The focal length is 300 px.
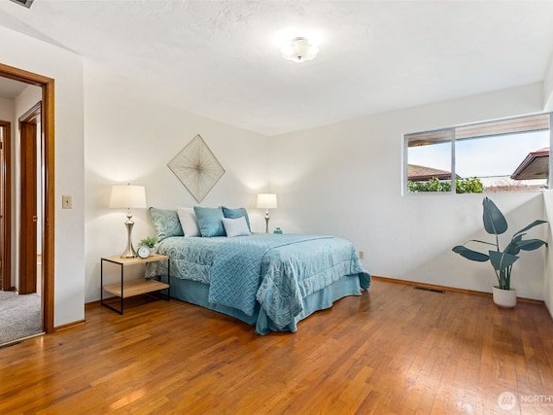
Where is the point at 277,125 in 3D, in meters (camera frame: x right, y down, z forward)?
(0.02, -1.39, 5.02)

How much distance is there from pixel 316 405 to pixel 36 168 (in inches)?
156

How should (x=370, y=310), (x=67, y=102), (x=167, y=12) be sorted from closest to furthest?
(x=167, y=12)
(x=67, y=102)
(x=370, y=310)

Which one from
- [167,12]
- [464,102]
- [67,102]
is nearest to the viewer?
[167,12]

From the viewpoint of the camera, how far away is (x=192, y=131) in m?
4.34

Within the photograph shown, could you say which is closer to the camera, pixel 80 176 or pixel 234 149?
pixel 80 176

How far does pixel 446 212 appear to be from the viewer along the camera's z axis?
152 inches

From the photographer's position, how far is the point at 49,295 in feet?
8.03

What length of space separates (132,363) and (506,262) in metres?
3.55

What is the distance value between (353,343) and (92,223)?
290 cm

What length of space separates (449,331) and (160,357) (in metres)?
2.34

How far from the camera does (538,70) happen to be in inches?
118

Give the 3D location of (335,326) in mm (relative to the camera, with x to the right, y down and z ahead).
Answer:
(529, 1058, 2637)

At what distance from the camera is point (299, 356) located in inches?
82.5

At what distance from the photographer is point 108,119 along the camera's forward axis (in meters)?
3.38

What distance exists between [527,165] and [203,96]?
3.93 metres

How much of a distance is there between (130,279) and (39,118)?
2.09 m

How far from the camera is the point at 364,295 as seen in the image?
3.57 metres

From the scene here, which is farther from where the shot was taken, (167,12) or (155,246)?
(155,246)

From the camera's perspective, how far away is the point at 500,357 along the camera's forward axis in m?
2.10

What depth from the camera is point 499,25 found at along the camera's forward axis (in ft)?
7.33

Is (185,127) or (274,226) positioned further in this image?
(274,226)

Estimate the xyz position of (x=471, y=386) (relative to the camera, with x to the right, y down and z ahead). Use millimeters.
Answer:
(1163, 1064, 1761)
